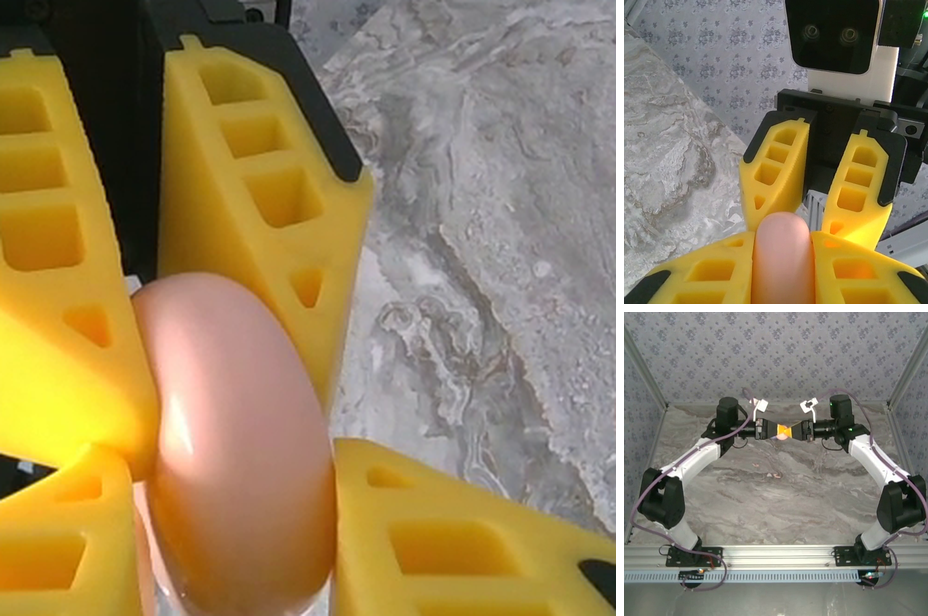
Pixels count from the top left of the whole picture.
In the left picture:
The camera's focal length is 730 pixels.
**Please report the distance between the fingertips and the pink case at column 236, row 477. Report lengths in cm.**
1.6cm

